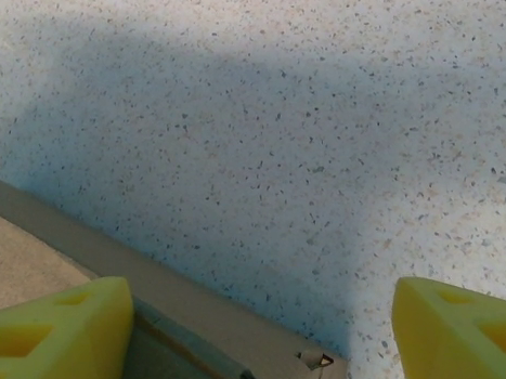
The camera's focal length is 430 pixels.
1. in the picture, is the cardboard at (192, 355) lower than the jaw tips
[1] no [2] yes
2
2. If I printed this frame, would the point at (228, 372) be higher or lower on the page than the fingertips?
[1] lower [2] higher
1
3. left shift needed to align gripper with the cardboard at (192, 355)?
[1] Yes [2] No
1
